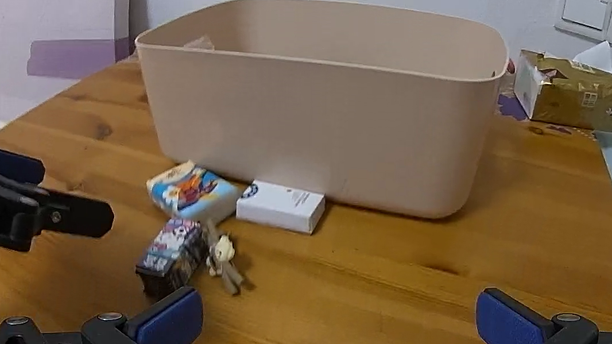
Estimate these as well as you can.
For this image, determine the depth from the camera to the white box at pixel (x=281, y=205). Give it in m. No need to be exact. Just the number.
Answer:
0.30
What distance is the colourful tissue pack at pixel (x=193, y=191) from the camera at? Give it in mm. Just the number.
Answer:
301
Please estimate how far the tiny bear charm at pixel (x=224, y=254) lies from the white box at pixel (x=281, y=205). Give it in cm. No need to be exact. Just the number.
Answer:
6
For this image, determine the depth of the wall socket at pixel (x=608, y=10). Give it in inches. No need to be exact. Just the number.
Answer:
20
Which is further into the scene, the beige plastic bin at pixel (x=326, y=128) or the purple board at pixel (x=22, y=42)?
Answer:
purple board
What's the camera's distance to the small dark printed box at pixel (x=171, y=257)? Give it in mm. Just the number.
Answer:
246
